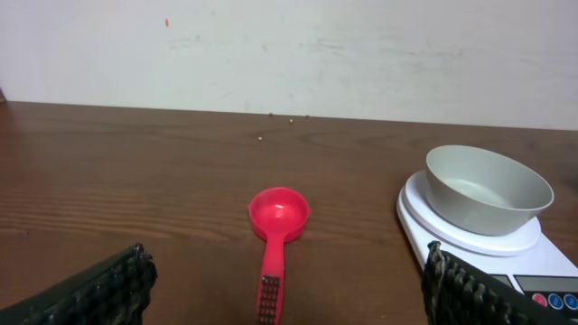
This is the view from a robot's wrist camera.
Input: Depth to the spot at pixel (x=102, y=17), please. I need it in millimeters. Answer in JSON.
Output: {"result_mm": 518}
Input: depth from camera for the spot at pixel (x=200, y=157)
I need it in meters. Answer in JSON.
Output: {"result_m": 0.456}
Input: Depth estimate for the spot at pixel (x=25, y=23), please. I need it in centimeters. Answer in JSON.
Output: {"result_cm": 52.4}
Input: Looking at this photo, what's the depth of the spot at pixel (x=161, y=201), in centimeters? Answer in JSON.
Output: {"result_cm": 36.2}
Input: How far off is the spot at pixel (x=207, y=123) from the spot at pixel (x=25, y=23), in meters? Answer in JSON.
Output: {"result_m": 0.364}
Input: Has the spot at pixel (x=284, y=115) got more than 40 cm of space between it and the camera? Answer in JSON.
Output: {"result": true}
